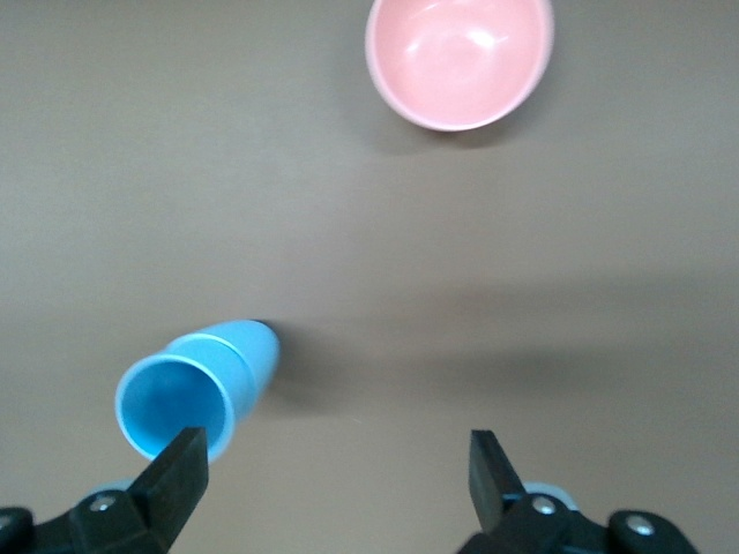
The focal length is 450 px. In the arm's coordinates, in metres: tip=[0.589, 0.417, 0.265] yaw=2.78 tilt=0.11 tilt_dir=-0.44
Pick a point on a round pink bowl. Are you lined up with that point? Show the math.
Round pink bowl: at (455, 64)
Going straight down, the gripper lands at: (389, 311)
Error right in the picture ≈ 0.059 m
Error up in the picture ≈ 0.217 m
Picture right, in the arm's axes = (cos(yaw), sin(yaw)) = (cos(2.78), sin(2.78)) = (-0.935, 0.354)
Picture up, in the arm's axes = (-sin(yaw), cos(yaw)) = (-0.354, -0.935)
Move = error right · picture right + error up · picture up = 0.059 · (-0.935, 0.354) + 0.217 · (-0.354, -0.935) = (-0.132, -0.182) m
New position = tip + move = (0.589, 0.417) + (-0.132, -0.182) = (0.457, 0.235) m
Length of the move = √((-0.132)² + (-0.182)²) = 0.225 m
Lined up (within 0.02 m)? 0.225 ≥ 0.02, so no
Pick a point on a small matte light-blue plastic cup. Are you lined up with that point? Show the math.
Small matte light-blue plastic cup: at (232, 374)
Going straight down, the gripper lands at: (389, 311)
Error right in the picture ≈ -0.099 m
Error up in the picture ≈ -0.020 m
Picture right, in the arm's axes = (cos(yaw), sin(yaw)) = (cos(2.78), sin(2.78)) = (-0.935, 0.354)
Picture up, in the arm's axes = (-sin(yaw), cos(yaw)) = (-0.354, -0.935)
Move = error right · picture right + error up · picture up = -0.099 · (-0.935, 0.354) + (-0.020) · (-0.354, -0.935) = (0.100, -0.016) m
New position = tip + move = (0.589, 0.417) + (0.100, -0.016) = (0.689, 0.401) m
Length of the move = √(0.100² + (-0.016)²) = 0.101 m
Lined up (within 0.02 m)? 0.101 ≥ 0.02, so no
